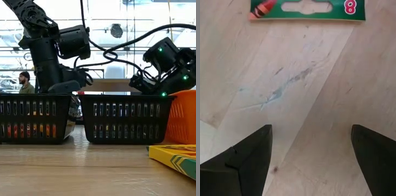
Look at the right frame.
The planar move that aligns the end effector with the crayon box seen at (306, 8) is three millimetres left and seventy-one millimetres up.
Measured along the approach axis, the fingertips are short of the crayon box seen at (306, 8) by twenty-two millimetres.
